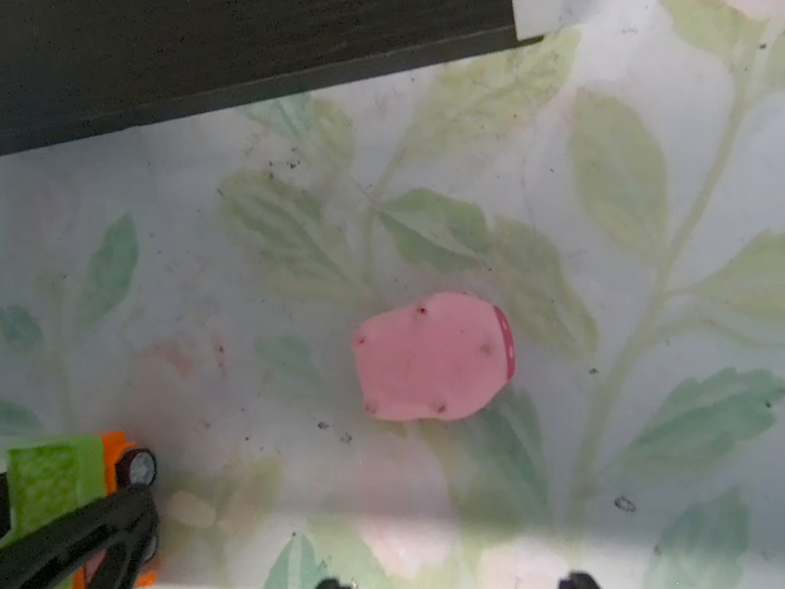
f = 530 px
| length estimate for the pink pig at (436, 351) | 4.2 cm |
